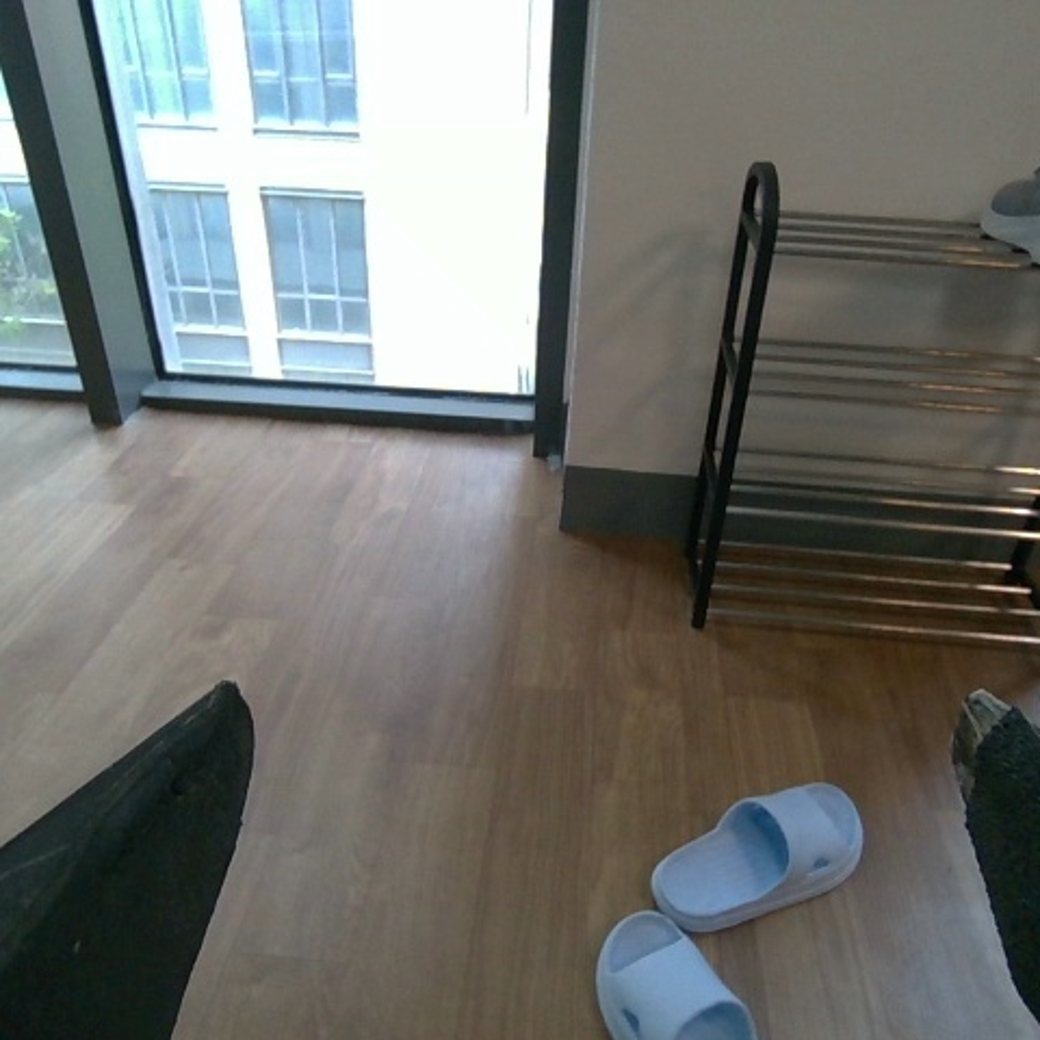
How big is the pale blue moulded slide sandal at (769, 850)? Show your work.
Actual size ≈ 20.1 cm
Endpoints: (652, 892), (859, 819)
Apparent size = √((859 − 652)² + (892 − 819)²) = 219 px
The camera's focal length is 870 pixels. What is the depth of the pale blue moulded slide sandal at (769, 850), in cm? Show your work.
Distance = focal length × actual size ÷ apparent size = 870 × 20.1 ÷ 219 = 79.8 cm
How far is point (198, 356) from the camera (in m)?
1.861
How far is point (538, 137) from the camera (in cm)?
157.6
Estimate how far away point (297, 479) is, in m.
1.384
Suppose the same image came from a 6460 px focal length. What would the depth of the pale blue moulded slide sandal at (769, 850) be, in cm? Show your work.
Distance = focal length × actual size ÷ apparent size = 6460 × 20.1 ÷ 219 = 592.9 cm
